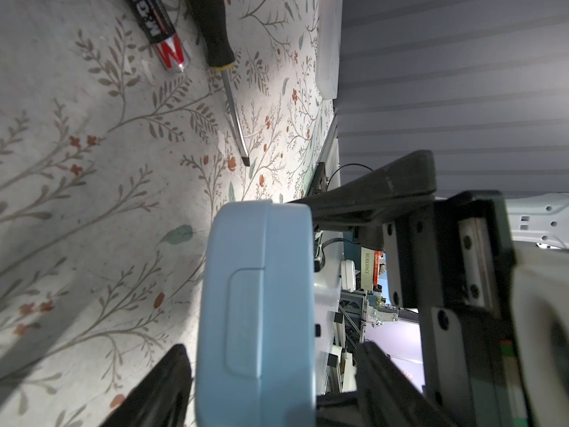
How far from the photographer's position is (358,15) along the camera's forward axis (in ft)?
1.631

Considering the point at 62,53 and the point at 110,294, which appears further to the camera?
the point at 110,294

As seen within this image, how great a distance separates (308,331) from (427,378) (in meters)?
0.089

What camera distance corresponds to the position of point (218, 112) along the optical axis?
0.172 metres

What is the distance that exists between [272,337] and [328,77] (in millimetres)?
424

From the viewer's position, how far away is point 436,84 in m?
0.537

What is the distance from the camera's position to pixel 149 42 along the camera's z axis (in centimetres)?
11.7

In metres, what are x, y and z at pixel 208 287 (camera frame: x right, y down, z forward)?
(-0.024, 0.021, 0.075)

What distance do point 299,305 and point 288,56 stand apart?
0.298 m

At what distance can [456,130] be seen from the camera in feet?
1.914

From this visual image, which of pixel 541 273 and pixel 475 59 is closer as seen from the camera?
pixel 541 273

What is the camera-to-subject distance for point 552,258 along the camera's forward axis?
98 mm

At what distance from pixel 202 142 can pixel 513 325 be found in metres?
0.169

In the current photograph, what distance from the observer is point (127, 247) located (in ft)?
0.368

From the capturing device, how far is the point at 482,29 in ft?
1.531

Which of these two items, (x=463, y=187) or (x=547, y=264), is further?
(x=463, y=187)

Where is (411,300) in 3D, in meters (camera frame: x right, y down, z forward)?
(0.068, 0.044, 0.139)

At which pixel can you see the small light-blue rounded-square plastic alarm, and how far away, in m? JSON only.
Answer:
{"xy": [254, 299], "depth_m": 0.074}
